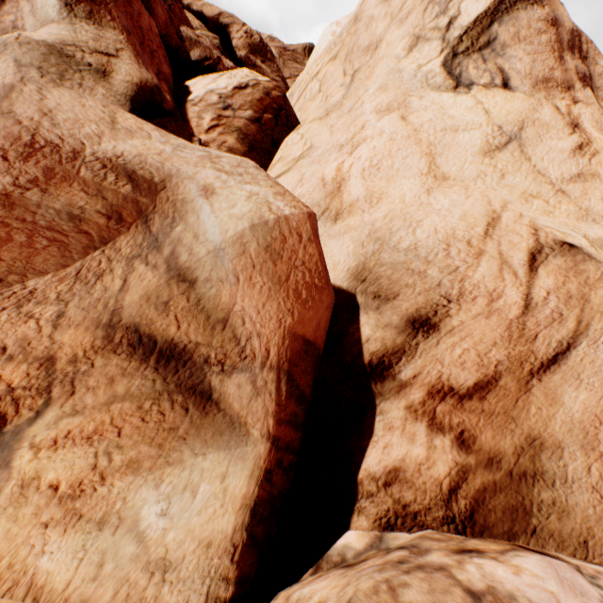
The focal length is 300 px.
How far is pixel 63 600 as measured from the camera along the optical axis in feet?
8.73

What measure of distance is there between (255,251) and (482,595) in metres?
3.65

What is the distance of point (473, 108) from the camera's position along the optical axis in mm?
6117

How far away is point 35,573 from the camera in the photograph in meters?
2.77

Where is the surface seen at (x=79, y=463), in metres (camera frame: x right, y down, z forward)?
(-2.30, 1.67, 3.12)

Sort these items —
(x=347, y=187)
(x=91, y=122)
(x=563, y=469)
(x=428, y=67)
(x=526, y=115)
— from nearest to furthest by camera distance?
(x=563, y=469), (x=91, y=122), (x=347, y=187), (x=526, y=115), (x=428, y=67)

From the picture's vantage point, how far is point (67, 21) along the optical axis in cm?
529

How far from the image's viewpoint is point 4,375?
333 cm

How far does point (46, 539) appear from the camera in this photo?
9.45 feet

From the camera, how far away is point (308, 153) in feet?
20.8

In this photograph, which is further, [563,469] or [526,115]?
[526,115]

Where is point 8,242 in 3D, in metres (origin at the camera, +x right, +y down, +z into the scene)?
(-3.54, -0.71, 3.64)

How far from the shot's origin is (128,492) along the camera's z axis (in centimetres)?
311

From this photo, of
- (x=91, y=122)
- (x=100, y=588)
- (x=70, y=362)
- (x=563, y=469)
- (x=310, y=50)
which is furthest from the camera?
(x=310, y=50)

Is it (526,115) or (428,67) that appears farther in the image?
(428,67)

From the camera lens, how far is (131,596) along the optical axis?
2.71 metres

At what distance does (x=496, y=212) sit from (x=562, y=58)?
571 centimetres

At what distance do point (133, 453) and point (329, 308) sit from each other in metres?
2.71

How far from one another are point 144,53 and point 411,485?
9.53 m

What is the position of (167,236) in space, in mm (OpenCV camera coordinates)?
(-1633, -785, 3666)

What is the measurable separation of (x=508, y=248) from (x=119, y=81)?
6627mm

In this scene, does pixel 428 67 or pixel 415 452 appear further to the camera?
pixel 428 67

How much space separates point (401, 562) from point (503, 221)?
4.46 metres
